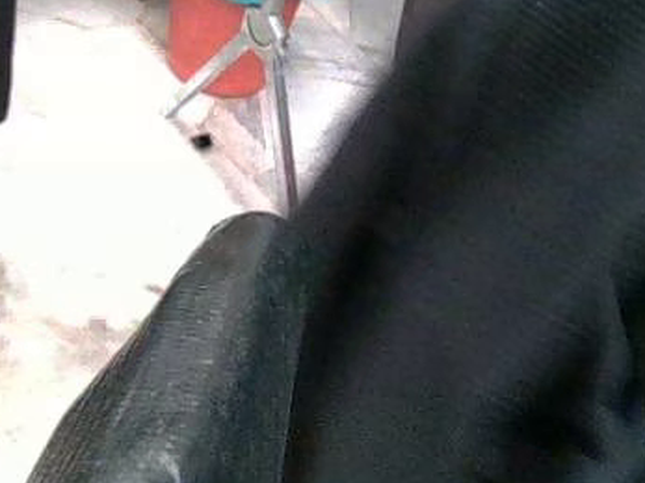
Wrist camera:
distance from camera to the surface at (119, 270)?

1024 millimeters

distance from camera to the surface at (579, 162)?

80 millimeters

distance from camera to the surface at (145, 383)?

65 millimeters

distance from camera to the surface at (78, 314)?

971 millimeters

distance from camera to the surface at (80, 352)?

943 millimeters

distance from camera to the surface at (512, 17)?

84 millimeters

